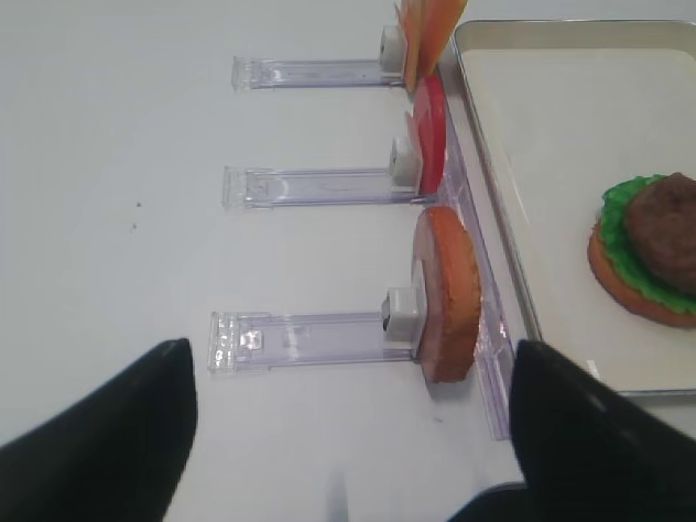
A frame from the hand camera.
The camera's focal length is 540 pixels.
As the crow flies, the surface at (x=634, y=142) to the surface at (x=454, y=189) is 168 mm.
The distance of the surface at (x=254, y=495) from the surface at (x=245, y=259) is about 151 mm.
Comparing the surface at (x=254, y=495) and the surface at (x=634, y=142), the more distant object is the surface at (x=634, y=142).
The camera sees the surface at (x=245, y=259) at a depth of 375 mm.
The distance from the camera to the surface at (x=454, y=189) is 413 mm.
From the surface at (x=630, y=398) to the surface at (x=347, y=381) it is 169 mm.
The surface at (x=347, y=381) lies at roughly 329 mm from the camera.
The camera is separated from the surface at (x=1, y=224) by 386 mm.
